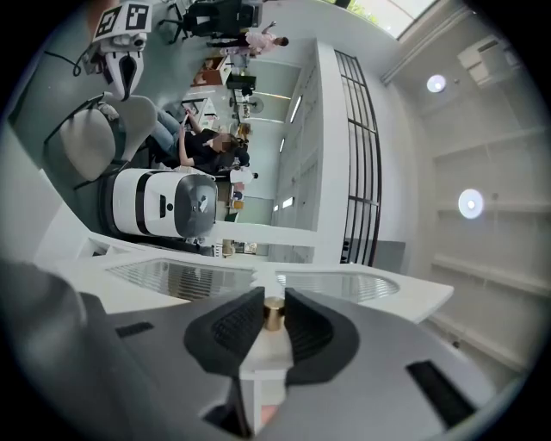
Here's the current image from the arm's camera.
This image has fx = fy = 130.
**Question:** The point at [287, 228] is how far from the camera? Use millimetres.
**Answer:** The point at [287, 228] sits about 1795 millimetres away.

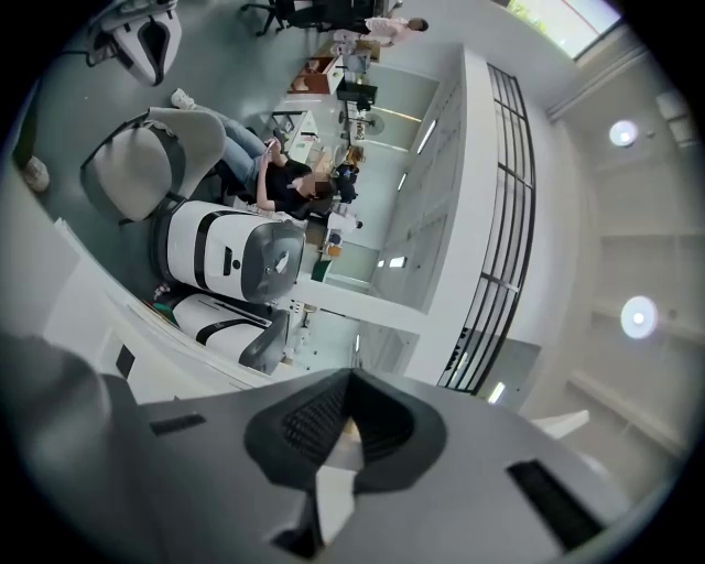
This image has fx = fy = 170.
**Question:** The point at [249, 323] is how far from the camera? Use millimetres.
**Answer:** The point at [249, 323] sits about 1130 millimetres away.

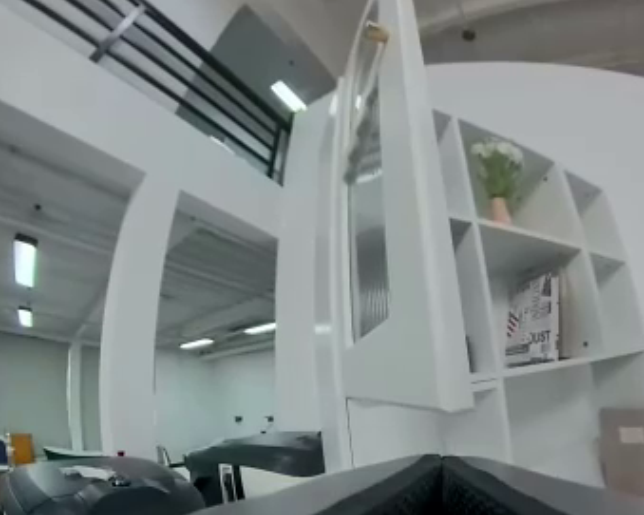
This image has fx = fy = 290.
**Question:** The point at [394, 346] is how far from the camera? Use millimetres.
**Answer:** The point at [394, 346] sits about 166 millimetres away.

